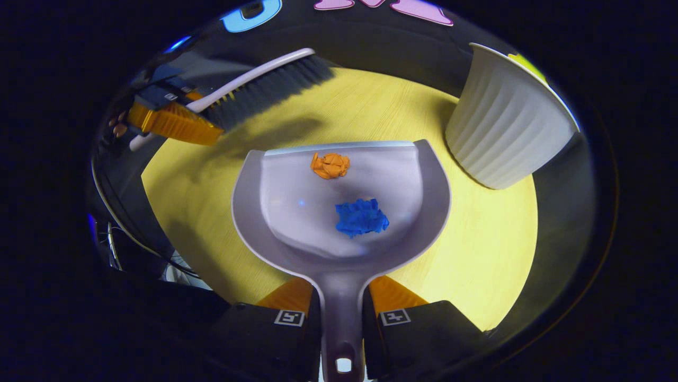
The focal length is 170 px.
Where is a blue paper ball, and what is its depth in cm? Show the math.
Location: (362, 217)
Endpoints: (338, 221), (383, 213)
Size in the image = sqrt((383 - 338)^2 + (221 - 213)^2) = 46 px
Actual size ≈ 4.4 cm
Depth = focal length * actual size / size in the image = 170 * 4.4 / 46 = 16.3 cm
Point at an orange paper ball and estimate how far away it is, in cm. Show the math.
Location: (330, 165)
Endpoints: (310, 165), (349, 166)
Size in the image = sqrt((349 - 310)^2 + (166 - 165)^2) = 39 px
Actual size ≈ 4.0 cm
Depth = focal length * actual size / size in the image = 170 * 4.0 / 39 = 17.4 cm
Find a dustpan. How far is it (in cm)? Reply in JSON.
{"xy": [300, 230], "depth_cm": 16.2}
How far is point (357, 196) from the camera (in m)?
0.17
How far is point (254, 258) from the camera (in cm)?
17.0
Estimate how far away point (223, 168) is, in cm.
22.9
